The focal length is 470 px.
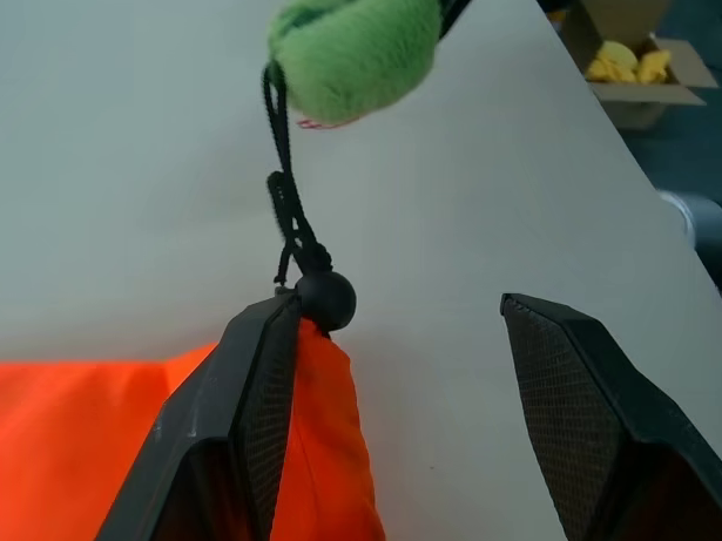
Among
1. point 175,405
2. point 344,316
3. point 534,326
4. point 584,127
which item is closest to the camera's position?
point 175,405

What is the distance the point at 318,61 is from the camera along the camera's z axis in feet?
0.34

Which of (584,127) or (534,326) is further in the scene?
(584,127)

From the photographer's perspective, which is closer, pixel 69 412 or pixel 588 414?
pixel 588 414

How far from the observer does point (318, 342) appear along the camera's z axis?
10.8cm

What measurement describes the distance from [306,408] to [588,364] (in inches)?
2.20

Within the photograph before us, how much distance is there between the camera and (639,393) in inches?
2.55

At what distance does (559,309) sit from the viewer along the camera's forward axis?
0.09m

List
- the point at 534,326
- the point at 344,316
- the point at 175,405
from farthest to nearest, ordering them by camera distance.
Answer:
1. the point at 344,316
2. the point at 534,326
3. the point at 175,405

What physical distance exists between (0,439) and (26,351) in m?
0.05

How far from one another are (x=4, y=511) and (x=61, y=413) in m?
0.02

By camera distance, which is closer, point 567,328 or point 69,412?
point 567,328

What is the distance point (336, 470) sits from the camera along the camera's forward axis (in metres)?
0.09

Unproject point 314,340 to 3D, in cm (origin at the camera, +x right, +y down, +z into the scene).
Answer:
(-1.1, 1.6, 10.7)

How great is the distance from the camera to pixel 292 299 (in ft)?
0.34

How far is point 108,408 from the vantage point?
10.6 centimetres

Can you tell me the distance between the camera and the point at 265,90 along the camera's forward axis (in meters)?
0.12

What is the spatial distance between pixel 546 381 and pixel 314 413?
46mm

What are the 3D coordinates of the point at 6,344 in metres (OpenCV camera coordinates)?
(-0.110, 0.023, 0.141)

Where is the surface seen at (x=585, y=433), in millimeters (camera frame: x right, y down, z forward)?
(33, 24, 69)

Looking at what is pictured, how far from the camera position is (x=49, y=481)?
0.10 meters

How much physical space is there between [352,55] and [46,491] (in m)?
0.11
